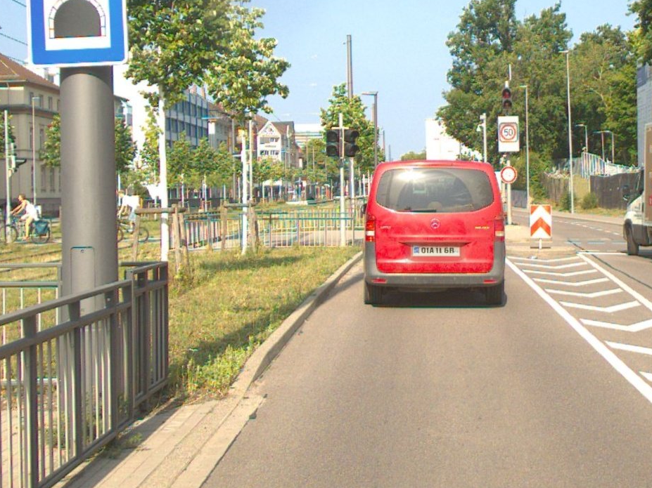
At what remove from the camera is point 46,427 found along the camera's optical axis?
5638 millimetres

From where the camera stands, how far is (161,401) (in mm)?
7604

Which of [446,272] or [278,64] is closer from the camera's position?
[446,272]

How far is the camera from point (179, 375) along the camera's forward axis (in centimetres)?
868

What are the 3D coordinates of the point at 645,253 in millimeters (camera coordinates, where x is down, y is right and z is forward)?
(221, 7632, 26639)

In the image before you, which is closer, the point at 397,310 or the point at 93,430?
the point at 93,430

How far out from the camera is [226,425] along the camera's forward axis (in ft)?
24.9

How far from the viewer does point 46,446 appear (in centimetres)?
559

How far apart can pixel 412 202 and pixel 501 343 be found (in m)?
3.28

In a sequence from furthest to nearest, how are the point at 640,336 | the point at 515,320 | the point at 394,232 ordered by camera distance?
the point at 394,232 → the point at 515,320 → the point at 640,336

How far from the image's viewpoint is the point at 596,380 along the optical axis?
8997 millimetres

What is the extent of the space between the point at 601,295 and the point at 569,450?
31.2 ft

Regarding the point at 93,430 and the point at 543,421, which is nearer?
the point at 93,430

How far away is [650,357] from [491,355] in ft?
4.70

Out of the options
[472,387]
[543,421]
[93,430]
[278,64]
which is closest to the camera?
[93,430]

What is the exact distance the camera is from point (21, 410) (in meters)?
5.26

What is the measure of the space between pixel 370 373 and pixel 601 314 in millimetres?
5122

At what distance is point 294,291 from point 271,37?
37.0 feet

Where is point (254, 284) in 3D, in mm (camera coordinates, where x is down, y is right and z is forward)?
(589, -1079, 17473)

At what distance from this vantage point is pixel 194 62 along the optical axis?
55.9 feet

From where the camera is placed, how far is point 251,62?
83.3 feet

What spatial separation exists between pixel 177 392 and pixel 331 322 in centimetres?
482

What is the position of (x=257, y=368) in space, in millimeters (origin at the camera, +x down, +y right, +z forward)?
(970, -554, 9488)
